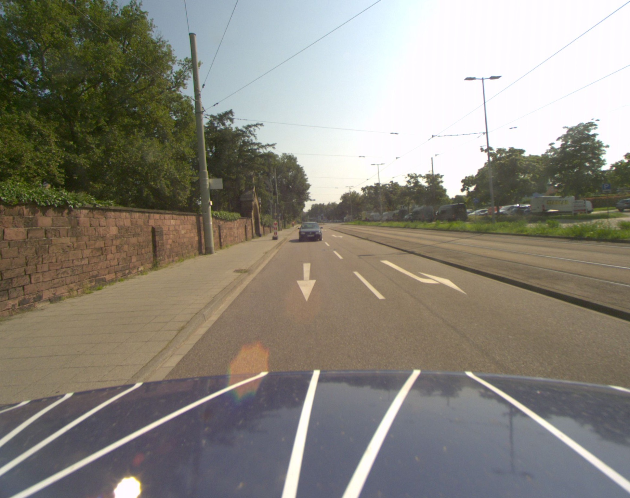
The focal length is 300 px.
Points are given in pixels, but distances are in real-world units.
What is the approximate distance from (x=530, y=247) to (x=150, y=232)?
1426 centimetres

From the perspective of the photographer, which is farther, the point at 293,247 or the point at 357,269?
the point at 293,247

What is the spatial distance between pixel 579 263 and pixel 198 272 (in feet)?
36.9

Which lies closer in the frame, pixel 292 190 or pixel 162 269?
pixel 162 269

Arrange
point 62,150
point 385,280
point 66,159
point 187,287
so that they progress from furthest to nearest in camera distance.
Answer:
point 62,150 > point 66,159 > point 385,280 > point 187,287

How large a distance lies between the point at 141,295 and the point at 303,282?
3825 millimetres

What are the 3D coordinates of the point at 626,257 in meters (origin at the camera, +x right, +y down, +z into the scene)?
(9.03, 0.23, 8.57)

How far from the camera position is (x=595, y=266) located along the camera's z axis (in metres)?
7.76

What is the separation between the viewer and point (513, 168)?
29.6m

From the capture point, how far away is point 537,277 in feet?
23.4

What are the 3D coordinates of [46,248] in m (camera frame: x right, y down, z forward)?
(-5.25, -0.03, 5.85)

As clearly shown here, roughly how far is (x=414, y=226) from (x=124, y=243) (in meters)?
27.4

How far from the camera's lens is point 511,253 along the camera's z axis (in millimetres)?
10961

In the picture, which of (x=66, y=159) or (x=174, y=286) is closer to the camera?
(x=174, y=286)

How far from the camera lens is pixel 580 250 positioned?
34.1 ft

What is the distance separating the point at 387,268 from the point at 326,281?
2.61 m

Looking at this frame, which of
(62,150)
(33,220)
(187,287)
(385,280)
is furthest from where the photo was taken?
(62,150)

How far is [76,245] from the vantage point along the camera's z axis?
6.56m

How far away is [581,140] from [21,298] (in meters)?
41.2

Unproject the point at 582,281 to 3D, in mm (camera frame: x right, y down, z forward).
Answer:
(5777, 696, 6438)

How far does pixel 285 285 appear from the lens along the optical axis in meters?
7.79

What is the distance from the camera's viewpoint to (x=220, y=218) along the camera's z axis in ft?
55.0

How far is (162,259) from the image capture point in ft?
32.7
